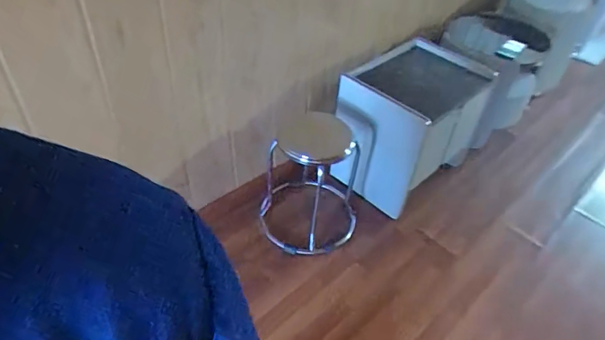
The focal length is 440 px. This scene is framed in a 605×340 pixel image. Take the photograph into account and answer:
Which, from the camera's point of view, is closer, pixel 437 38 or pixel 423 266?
pixel 423 266

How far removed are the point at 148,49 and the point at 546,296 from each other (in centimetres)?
141.8

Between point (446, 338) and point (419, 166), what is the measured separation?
1.965ft

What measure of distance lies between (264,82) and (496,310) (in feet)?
3.43

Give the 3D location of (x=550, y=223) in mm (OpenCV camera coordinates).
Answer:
(945, 204, 1686)

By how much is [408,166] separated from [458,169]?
396 millimetres

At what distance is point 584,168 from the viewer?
1.96m

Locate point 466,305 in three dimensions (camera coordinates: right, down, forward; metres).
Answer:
(0.532, 0.440, 1.435)

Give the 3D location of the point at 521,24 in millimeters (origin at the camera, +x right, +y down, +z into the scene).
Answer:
(1012, -674, 2043)

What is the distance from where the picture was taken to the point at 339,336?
1.41m

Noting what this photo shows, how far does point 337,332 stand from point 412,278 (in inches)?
12.86

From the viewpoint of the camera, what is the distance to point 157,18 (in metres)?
1.09

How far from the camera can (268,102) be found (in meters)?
1.46

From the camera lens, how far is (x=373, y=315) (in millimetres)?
1450

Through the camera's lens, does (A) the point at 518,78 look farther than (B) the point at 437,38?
No

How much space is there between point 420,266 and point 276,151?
0.66 meters

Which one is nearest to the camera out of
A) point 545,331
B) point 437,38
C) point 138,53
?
point 138,53

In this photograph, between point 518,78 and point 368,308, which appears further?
point 518,78

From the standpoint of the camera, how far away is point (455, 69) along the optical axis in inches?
63.03

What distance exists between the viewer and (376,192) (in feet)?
5.74

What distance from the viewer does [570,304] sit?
1397mm

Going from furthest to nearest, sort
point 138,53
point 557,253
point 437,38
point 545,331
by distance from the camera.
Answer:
point 437,38, point 557,253, point 545,331, point 138,53

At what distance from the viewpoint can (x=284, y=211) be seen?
1801 mm
